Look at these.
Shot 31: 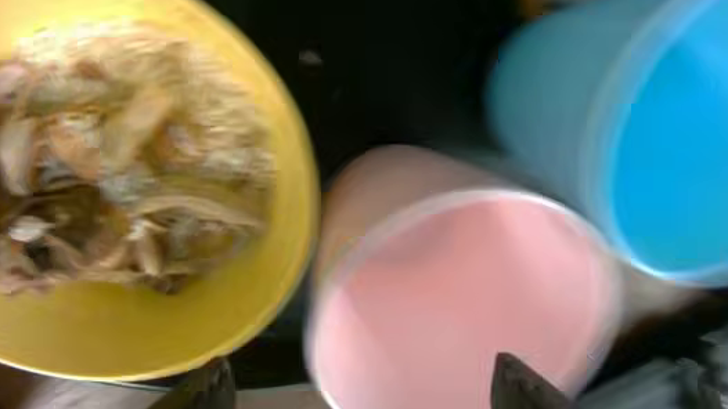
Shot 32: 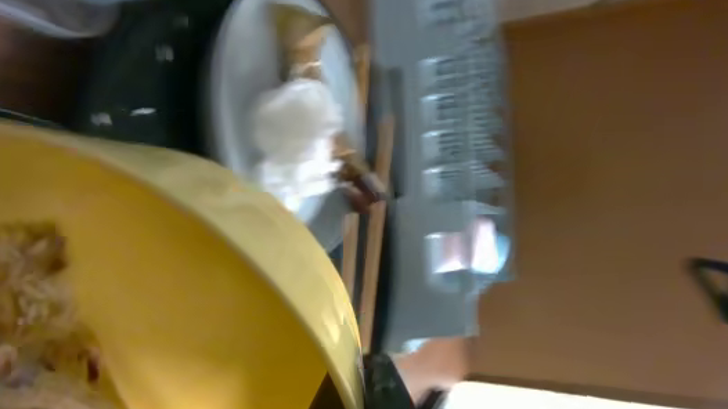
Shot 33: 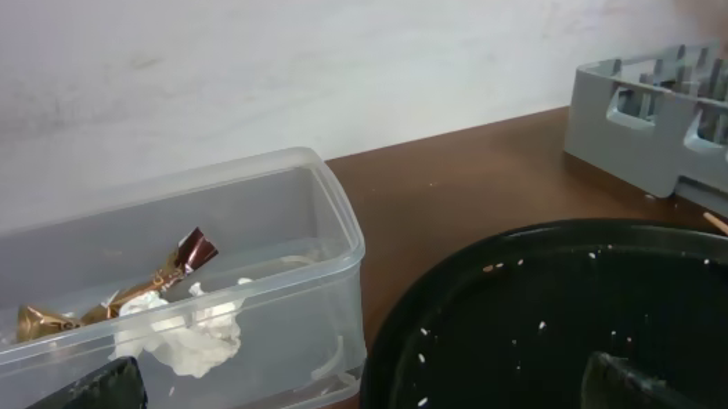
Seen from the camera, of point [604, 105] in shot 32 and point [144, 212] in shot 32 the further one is point [604, 105] in shot 32.
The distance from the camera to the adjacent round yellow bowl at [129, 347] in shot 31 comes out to 15.1 centimeters.
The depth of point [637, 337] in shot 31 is 24.8 centimeters.
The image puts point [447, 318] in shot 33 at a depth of 33.8 centimeters.
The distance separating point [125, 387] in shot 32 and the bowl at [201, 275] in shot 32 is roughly 4.9 centimeters.
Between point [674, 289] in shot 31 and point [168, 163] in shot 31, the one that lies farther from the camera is point [674, 289] in shot 31.
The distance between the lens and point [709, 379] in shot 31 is 24.1 centimeters.
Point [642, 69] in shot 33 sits 57.4 centimeters from the camera.
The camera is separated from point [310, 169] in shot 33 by 37.2 centimeters.
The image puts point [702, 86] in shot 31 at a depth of 13.8 centimeters.
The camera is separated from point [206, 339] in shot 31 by 14.6 centimeters.
